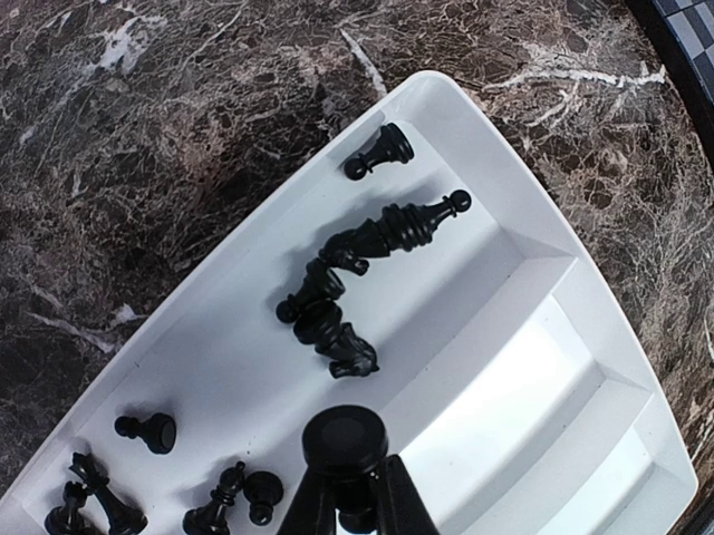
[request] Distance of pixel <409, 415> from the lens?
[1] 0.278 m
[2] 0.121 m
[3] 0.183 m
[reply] 2
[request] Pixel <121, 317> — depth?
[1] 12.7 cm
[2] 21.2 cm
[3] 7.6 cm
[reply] 1
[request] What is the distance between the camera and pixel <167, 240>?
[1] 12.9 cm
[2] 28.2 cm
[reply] 1
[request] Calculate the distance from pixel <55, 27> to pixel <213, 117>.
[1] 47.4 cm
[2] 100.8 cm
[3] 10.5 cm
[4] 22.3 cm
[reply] 3
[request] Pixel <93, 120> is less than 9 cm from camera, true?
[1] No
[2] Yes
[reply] 1
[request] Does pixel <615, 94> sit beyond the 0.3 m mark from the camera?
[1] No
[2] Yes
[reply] 1
